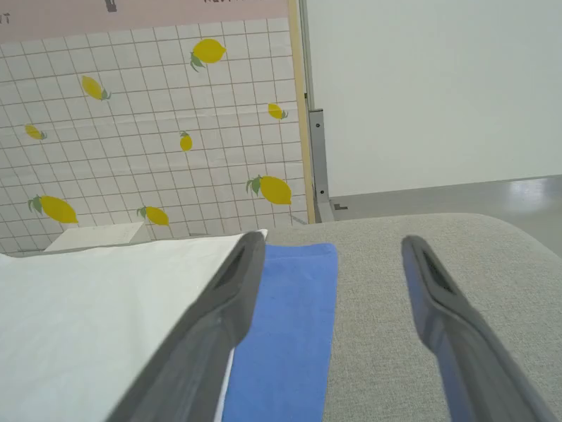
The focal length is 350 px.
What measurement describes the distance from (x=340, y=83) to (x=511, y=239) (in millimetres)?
716

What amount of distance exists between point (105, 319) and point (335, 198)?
911 millimetres

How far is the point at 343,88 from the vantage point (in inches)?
38.87

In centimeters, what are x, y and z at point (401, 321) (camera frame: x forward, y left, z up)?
(28.9, -10.4, -9.5)

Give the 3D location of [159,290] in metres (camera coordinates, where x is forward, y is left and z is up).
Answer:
(0.365, 0.121, -0.081)

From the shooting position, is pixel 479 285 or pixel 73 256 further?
pixel 73 256

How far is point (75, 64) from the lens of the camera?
83.1 centimetres

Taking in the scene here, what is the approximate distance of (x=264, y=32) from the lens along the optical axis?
782 mm

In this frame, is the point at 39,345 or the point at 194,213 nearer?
the point at 39,345

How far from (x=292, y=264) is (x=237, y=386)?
0.141m

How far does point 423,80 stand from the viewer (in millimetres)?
967

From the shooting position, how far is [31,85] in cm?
85.4

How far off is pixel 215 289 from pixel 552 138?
1321 mm

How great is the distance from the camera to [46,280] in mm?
414

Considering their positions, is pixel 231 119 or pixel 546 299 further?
pixel 231 119

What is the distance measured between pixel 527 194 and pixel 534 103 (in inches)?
14.97

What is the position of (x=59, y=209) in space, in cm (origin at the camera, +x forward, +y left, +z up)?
(100.9, 59.9, 0.3)

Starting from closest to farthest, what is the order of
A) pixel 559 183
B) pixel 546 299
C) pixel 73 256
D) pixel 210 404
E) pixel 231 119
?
pixel 210 404 < pixel 546 299 < pixel 73 256 < pixel 231 119 < pixel 559 183

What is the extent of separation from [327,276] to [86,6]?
0.803 meters

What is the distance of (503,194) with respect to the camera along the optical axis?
1233 mm

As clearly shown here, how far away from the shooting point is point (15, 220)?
1.029 metres

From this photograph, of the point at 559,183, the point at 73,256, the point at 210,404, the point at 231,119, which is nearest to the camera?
the point at 210,404

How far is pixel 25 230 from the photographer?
104.4cm
